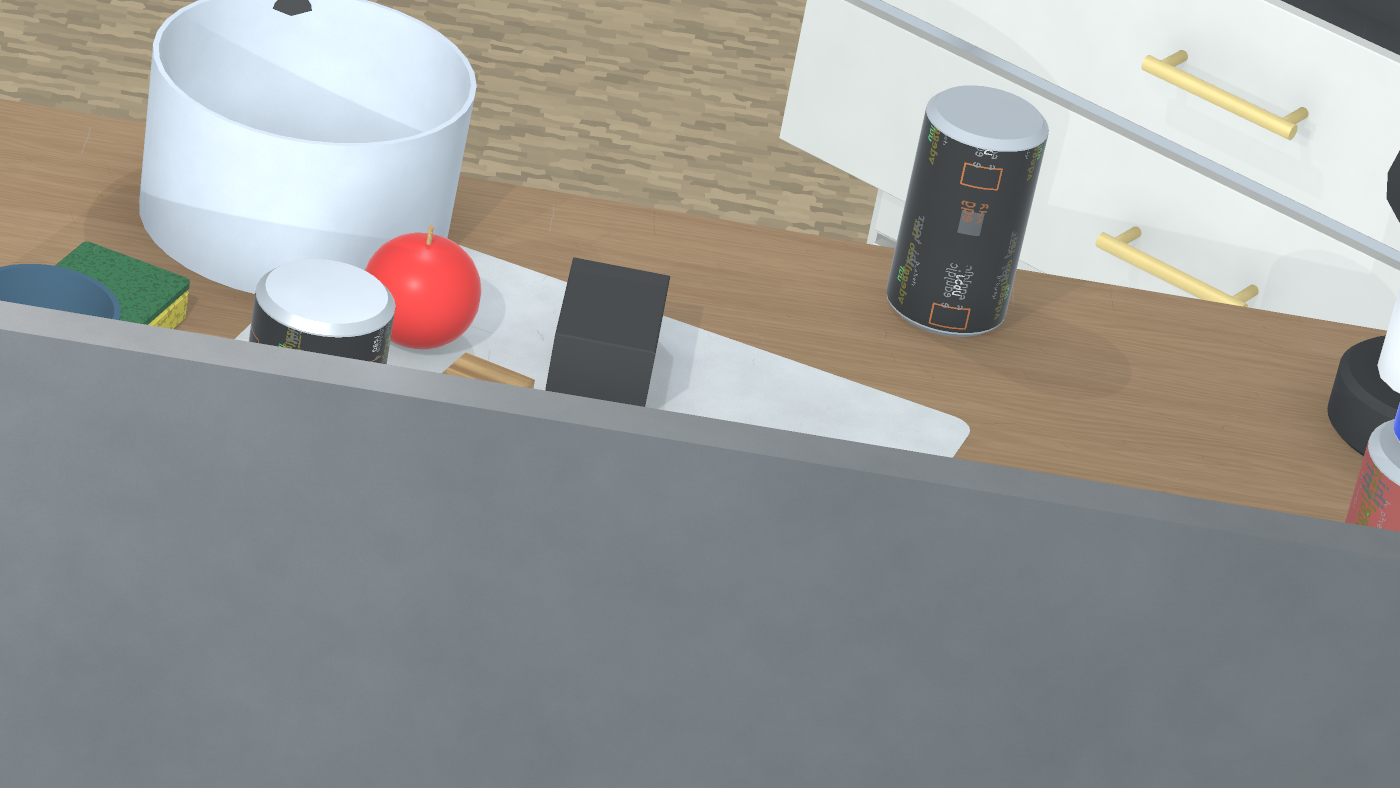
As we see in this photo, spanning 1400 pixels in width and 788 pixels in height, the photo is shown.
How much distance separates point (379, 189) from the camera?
2379mm

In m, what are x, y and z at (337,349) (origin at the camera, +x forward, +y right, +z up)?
(2.158, -0.169, 0.021)

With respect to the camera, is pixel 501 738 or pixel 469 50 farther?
pixel 469 50

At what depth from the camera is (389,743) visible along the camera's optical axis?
181.6 centimetres

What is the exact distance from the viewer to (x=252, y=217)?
2379mm

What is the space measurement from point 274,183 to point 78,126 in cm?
20.1

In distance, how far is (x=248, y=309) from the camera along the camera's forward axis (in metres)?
2.389

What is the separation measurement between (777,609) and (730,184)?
228.7 cm

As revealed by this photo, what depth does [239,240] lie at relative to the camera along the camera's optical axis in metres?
2.388

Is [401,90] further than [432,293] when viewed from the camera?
Yes

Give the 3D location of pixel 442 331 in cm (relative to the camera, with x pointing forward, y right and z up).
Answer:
(235.8, -13.1, 3.2)

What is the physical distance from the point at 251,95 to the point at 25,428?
788 millimetres

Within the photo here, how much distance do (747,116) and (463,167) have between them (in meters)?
0.302

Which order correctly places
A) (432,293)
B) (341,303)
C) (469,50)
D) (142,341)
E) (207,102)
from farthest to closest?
(469,50)
(207,102)
(432,293)
(341,303)
(142,341)

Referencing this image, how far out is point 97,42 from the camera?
13.365ft

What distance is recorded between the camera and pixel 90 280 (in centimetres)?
217.6

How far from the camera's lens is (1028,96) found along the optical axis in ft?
10.229

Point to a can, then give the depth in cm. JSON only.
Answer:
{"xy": [966, 210], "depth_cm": 244.1}
